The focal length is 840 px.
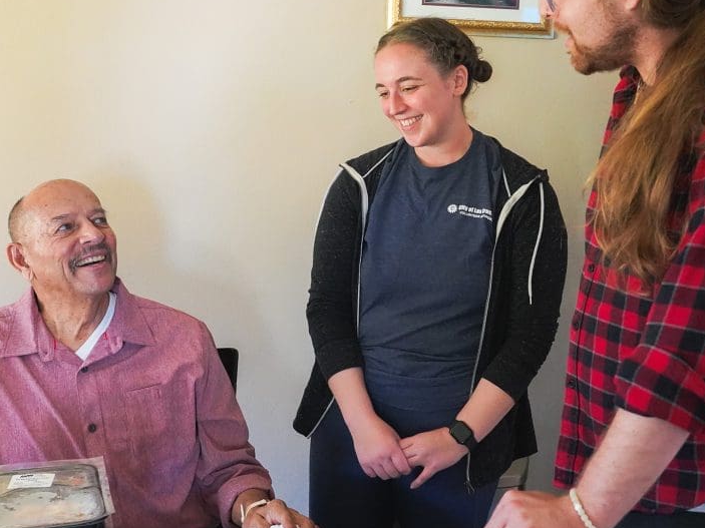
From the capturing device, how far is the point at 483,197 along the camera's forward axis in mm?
1621

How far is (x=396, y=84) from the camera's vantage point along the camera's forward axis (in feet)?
5.33

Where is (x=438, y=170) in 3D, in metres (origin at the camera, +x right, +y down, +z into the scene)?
(0.17, -0.18, 1.66)

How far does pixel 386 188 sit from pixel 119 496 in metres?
0.77

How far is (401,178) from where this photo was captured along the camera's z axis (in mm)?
1693

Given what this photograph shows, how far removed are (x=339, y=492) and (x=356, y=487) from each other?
4 cm

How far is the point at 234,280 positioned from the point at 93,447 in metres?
0.69

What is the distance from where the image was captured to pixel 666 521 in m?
0.96

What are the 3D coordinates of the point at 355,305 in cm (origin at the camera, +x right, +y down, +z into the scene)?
(1, 8, 171)

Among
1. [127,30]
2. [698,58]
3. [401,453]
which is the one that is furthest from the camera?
[127,30]

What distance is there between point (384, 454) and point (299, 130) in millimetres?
877

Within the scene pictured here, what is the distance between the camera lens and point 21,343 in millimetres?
1528

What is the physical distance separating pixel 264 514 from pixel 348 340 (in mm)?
448

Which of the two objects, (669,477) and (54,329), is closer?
(669,477)

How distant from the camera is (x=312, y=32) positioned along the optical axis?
2.03 metres

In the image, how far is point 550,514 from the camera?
0.85m

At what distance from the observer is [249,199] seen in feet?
6.87

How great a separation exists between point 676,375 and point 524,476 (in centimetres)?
140

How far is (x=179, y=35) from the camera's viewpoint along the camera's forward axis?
2013 millimetres

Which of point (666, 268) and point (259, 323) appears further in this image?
point (259, 323)

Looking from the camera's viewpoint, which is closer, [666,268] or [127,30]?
[666,268]

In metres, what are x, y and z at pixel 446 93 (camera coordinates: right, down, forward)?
(0.18, -0.33, 1.64)

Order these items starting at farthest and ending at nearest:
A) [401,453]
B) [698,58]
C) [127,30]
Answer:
[127,30], [401,453], [698,58]
